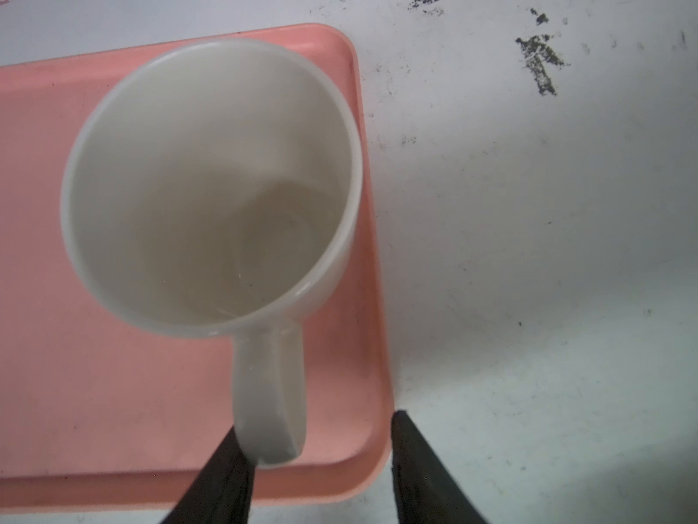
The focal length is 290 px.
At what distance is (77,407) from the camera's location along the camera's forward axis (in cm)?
15.5

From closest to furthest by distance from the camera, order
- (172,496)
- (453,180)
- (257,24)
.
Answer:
1. (172,496)
2. (453,180)
3. (257,24)

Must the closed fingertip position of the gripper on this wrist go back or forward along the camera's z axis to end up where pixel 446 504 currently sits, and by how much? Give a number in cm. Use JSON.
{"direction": "back", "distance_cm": 3.2}

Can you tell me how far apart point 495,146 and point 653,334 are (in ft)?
0.414

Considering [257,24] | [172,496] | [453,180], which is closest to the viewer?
[172,496]

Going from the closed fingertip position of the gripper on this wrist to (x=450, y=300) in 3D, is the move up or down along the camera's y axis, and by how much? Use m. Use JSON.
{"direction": "up", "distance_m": 0.029}

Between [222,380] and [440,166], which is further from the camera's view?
[440,166]

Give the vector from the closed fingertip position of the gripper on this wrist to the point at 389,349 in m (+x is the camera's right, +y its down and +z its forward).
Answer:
(0.031, -0.004, 0.072)

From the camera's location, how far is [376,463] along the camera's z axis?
14.4 cm

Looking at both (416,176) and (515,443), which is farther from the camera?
(416,176)

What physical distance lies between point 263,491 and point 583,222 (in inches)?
8.77

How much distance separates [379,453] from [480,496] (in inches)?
2.10

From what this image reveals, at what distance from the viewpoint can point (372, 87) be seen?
0.206m

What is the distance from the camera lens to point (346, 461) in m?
0.152

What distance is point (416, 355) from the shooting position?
0.544ft

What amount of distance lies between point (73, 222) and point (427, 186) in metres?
0.172

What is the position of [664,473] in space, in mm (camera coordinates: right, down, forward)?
(149, 94, 154)

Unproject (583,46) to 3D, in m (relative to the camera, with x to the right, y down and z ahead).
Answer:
(0.158, -0.136, 0.212)

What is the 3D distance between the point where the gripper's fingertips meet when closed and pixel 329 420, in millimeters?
68

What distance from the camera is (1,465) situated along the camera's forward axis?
5.85 inches

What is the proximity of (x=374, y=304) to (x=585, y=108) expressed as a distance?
0.594ft

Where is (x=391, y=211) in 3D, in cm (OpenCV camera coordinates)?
(2.5, -3.0, 18.5)

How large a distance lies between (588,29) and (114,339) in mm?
363

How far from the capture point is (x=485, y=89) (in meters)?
0.205

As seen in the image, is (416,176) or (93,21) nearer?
(416,176)

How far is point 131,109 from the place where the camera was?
0.288 feet

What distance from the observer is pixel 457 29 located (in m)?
0.217
